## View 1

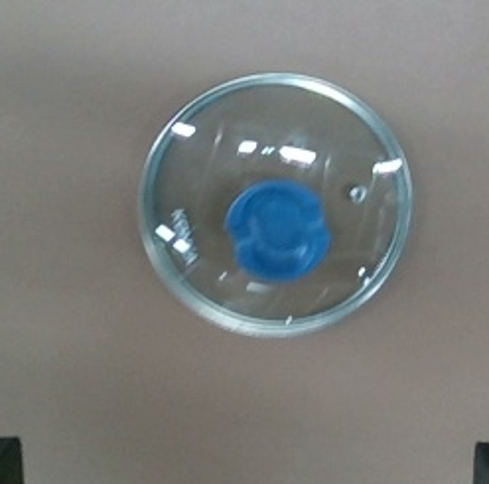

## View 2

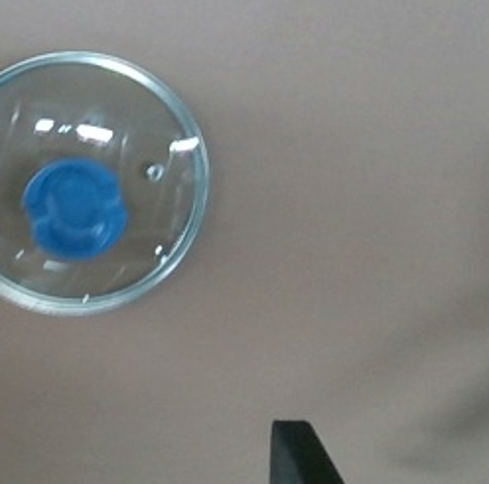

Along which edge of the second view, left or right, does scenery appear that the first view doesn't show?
right
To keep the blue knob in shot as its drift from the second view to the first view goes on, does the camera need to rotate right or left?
right
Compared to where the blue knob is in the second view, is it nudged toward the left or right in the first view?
right
